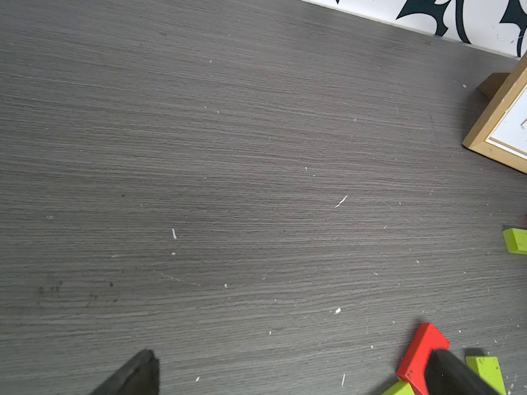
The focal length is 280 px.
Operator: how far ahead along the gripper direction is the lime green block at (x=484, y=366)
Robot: ~5.0 in.
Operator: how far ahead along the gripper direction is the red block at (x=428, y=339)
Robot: ~5.3 in.
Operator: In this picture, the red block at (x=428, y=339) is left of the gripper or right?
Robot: Right.
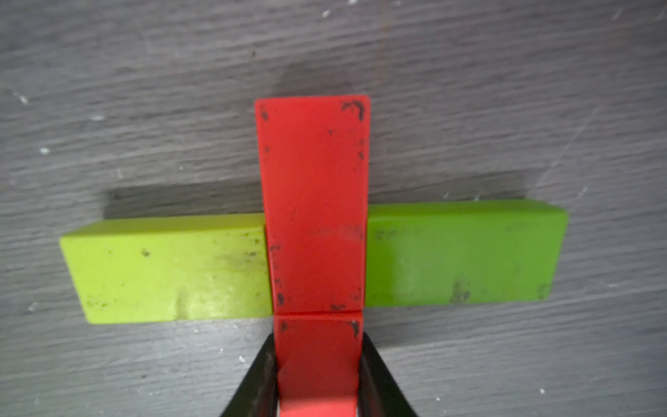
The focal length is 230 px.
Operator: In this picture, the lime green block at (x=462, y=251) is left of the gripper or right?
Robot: Right.
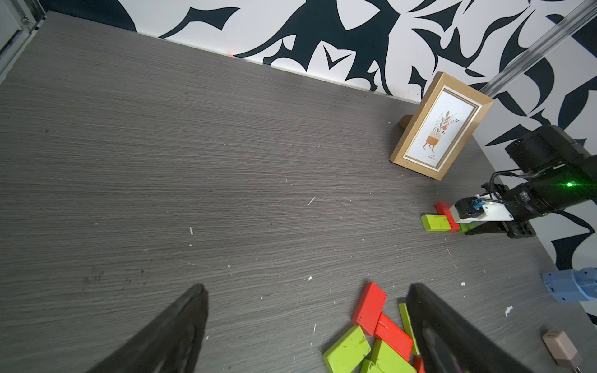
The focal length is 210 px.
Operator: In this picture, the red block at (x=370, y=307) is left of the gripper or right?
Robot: Right.
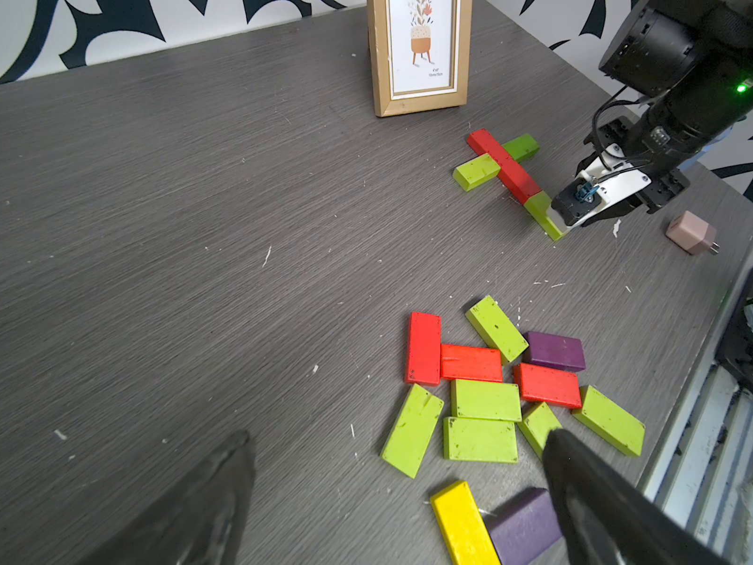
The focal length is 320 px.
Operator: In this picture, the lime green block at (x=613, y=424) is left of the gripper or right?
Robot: Right.
